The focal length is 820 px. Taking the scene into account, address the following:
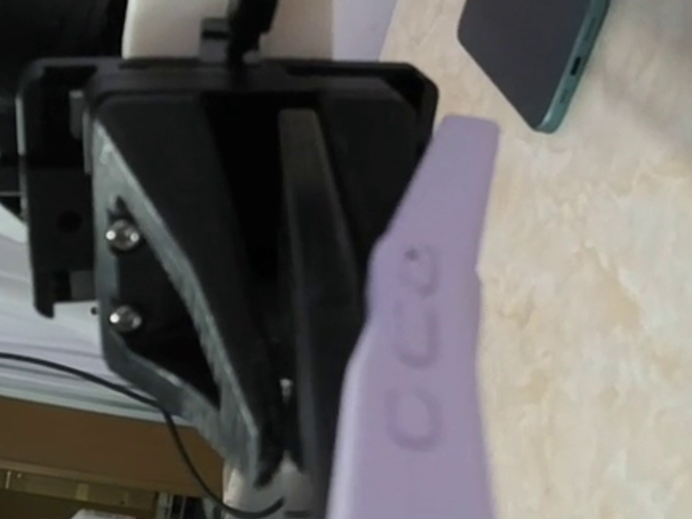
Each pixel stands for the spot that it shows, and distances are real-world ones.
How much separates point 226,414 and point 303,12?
104 mm

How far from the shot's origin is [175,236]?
14.1 centimetres

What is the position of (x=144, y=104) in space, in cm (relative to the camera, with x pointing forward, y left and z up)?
(15.9, 4.0, 3.1)

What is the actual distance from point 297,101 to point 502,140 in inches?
9.66

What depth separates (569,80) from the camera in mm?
332

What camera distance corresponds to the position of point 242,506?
85.1 cm

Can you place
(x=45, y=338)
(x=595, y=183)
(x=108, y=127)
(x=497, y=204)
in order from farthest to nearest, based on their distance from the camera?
1. (x=45, y=338)
2. (x=497, y=204)
3. (x=595, y=183)
4. (x=108, y=127)

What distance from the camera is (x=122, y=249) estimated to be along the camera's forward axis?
0.556ft

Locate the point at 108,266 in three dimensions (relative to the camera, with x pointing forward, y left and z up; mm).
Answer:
(172, 51, -2)

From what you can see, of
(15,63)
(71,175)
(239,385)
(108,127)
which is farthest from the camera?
(15,63)

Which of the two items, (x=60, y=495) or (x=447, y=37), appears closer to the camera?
(x=447, y=37)

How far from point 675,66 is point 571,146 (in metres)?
0.071

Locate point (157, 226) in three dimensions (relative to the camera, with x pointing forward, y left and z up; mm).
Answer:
(144, 34, 6)

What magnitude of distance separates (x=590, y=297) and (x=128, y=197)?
7.72 inches

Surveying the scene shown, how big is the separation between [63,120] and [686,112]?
0.637ft

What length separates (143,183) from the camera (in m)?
0.147

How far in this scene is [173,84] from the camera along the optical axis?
0.169 meters

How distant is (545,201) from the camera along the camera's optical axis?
1.131 feet

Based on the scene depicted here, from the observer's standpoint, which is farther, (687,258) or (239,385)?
(687,258)

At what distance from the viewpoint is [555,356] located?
31.3 centimetres

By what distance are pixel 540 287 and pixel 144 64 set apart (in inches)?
8.15

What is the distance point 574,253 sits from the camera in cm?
31.4

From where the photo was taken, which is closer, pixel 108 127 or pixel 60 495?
pixel 108 127
